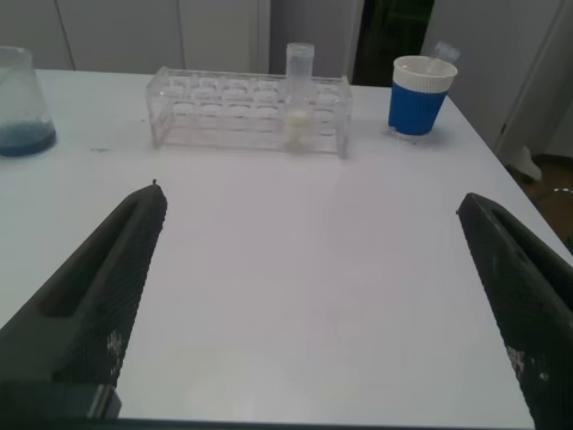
Is the spot at pixel (481,395) or is the spot at pixel (251,299) the farther one from the camera?
(A) the spot at pixel (481,395)
(B) the spot at pixel (251,299)
Answer:
B
Is the spot at pixel (248,60) or is the spot at pixel (435,26) the farther one from the camera?
(A) the spot at pixel (248,60)
(B) the spot at pixel (435,26)
Answer:
B
Is the spot at pixel (319,34) or is the spot at pixel (330,266) the farther one from the camera?
(A) the spot at pixel (319,34)
(B) the spot at pixel (330,266)
Answer:
A
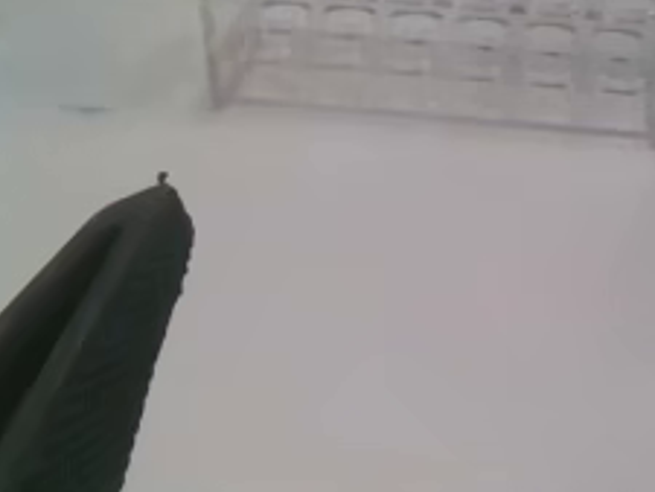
Is the spot at pixel (452,458) or is the spot at pixel (62,36) the farther one from the camera?
(A) the spot at pixel (452,458)
(B) the spot at pixel (62,36)
Answer:
B
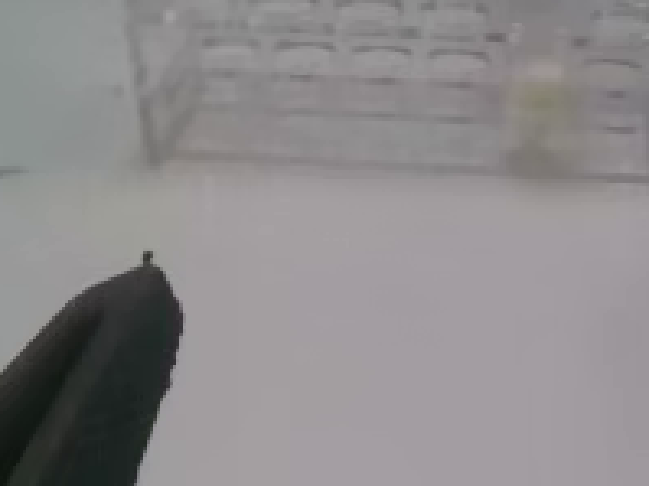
Is the spot at pixel (373,295) or is the spot at pixel (282,471) the farther one from the camera?
(A) the spot at pixel (373,295)
(B) the spot at pixel (282,471)
Answer:
A
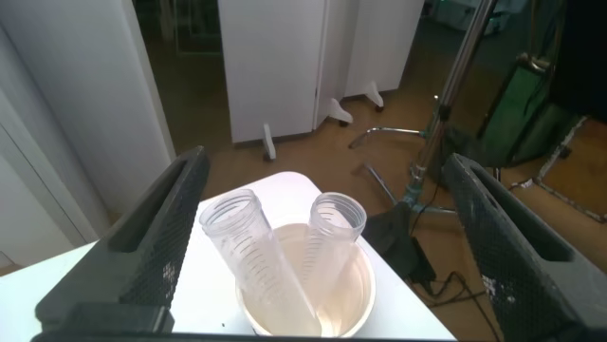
Is the spot at pixel (246,95) or is the spot at pixel (288,247) the farther one from the camera?
(A) the spot at pixel (288,247)
(B) the spot at pixel (246,95)
Answer:
B
